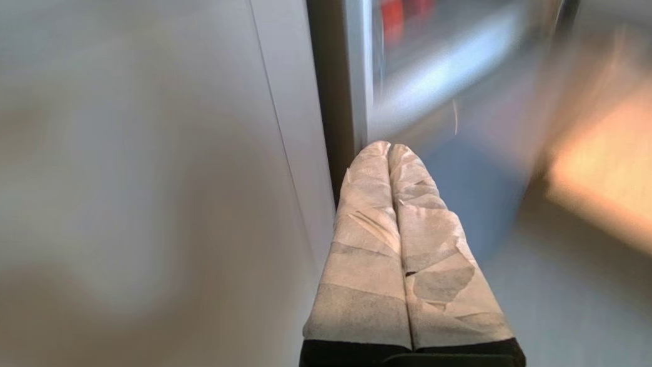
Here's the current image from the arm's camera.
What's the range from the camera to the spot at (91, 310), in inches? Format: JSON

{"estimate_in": 19.1}

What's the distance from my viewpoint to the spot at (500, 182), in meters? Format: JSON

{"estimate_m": 1.045}

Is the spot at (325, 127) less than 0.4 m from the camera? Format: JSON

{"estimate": false}

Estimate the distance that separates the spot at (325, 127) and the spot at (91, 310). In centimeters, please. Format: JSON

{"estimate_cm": 37.3}

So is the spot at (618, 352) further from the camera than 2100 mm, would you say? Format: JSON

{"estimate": false}

